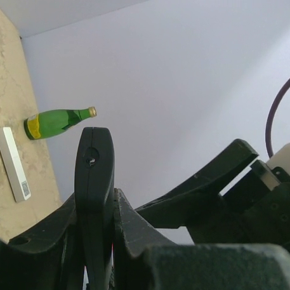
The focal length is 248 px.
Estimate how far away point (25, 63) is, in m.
0.783
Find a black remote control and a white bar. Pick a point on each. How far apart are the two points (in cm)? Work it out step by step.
Black remote control: pixel (94, 169), depth ≈ 8.7 cm
White bar: pixel (13, 164), depth ≈ 47.3 cm
Offset in the image plane ≈ 18.8 cm
Depth offset = 47.3 - 8.7 = 38.6 cm
Straight-line distance = sqrt(offset in the image plane^2 + depth offset^2) = sqrt(18.8^2 + 38.6^2) = 42.9 cm
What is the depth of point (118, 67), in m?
0.834
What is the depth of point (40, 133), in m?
0.634
